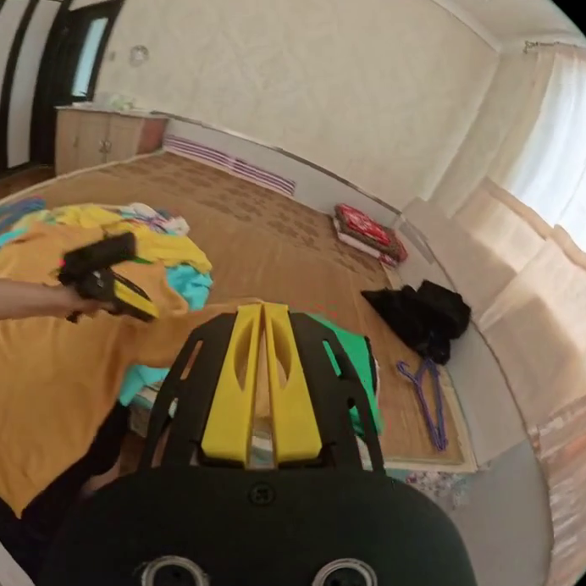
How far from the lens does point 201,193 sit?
4.328ft

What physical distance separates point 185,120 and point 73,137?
3.614ft

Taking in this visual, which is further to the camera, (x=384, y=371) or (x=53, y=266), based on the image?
(x=384, y=371)

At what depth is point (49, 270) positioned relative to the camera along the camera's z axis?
0.399 m

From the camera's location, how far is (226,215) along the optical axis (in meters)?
1.210

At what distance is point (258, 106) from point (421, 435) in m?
2.385

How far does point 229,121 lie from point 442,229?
191.2cm

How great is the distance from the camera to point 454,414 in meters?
0.819

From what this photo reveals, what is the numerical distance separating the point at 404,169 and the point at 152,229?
210.0 centimetres

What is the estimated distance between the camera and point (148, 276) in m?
0.541

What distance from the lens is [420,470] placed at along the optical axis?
56.9cm

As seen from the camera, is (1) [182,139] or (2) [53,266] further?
(1) [182,139]

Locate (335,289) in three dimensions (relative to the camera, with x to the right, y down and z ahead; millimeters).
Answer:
(202, -19, 1121)

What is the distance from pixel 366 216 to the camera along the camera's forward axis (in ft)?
6.284

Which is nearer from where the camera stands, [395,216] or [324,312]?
[324,312]

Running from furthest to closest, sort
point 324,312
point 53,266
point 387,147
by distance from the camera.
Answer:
point 387,147, point 324,312, point 53,266

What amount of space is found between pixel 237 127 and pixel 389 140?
1308 mm

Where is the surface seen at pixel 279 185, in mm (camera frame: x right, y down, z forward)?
(-97, -941, 1984)

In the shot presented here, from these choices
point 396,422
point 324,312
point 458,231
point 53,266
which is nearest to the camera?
point 53,266

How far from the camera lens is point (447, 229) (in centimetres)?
148.9

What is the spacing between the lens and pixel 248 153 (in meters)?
1.865

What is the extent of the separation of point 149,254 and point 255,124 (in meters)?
1.757

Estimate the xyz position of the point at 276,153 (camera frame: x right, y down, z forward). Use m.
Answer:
(-0.112, -1.202, 1.867)
